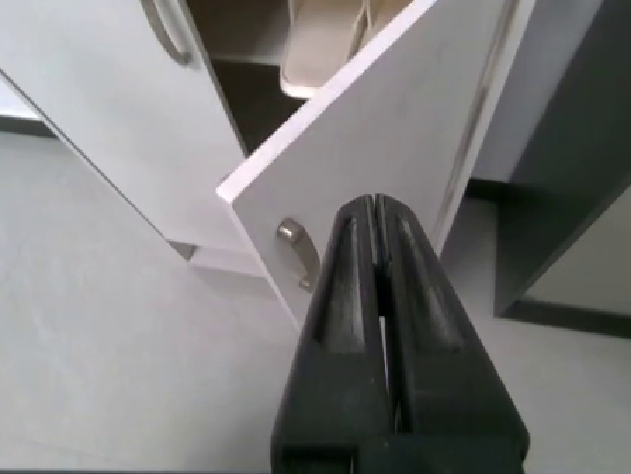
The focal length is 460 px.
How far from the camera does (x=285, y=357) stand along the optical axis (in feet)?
3.318

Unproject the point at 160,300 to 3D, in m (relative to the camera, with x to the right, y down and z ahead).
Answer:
(-0.366, 0.149, 1.103)

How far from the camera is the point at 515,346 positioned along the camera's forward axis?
963 mm

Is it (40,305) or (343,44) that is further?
(40,305)

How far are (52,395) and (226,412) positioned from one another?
411 mm

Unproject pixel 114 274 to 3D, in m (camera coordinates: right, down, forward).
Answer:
(-0.493, 0.093, 1.145)

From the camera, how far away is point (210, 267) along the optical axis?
3.631ft

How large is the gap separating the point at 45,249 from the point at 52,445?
1.550ft

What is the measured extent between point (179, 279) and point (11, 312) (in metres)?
0.419

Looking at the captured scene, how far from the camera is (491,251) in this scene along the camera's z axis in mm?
1069

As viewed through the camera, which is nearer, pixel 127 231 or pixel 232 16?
pixel 232 16

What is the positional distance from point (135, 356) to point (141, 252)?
25.5cm

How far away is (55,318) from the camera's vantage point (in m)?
1.119

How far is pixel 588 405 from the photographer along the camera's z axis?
90.0 cm

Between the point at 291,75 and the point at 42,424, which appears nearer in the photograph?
the point at 291,75

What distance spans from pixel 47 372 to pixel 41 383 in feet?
0.090

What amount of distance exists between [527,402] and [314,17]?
2.721 feet

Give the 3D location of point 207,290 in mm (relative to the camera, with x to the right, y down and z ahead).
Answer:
(-254, 124, 1085)

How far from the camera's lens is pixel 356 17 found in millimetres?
526

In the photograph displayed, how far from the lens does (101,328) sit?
1.094 meters

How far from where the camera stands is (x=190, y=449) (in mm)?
992
